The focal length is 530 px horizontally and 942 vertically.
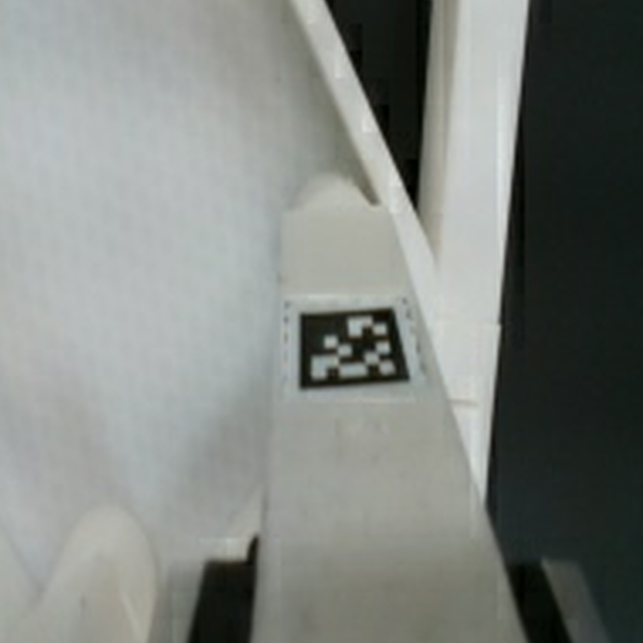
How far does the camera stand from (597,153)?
0.613 ft

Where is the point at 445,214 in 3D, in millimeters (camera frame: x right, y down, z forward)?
(37, -18, 159)

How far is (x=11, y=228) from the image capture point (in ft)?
0.573

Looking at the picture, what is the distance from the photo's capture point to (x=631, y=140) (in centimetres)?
18.7

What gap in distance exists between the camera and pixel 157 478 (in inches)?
7.45

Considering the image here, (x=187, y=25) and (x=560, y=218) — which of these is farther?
(x=560, y=218)

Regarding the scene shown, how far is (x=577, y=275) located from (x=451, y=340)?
62 mm

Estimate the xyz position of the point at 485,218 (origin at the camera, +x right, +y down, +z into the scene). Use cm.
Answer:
(4.9, -1.7, 15.9)

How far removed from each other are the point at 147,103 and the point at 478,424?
0.120 m

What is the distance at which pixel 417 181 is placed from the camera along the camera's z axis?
0.600 ft

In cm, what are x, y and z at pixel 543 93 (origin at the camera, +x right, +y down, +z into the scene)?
(7.7, -4.4, 18.2)

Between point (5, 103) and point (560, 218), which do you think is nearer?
point (5, 103)

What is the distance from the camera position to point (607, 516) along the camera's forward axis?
207 millimetres

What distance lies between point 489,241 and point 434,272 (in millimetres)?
17

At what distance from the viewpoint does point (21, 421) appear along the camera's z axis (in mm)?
184

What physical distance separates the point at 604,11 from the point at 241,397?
0.476 feet

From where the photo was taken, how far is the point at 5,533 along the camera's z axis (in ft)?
0.620

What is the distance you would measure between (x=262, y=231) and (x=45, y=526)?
0.095m

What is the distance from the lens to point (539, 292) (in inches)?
7.57

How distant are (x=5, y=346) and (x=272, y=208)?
0.091 m
